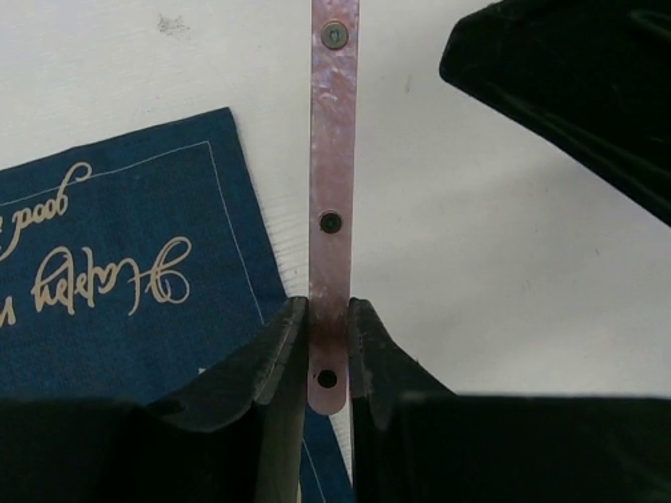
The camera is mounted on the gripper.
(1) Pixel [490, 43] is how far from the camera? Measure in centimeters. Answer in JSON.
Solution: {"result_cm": 9.5}
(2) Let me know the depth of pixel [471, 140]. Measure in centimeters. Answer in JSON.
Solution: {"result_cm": 33.0}
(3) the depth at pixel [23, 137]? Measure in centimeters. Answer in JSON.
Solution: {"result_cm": 30.0}
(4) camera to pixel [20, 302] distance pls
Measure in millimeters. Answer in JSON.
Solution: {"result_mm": 284}
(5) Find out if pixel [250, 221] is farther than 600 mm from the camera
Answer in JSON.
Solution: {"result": false}
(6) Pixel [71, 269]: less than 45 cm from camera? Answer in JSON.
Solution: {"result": true}
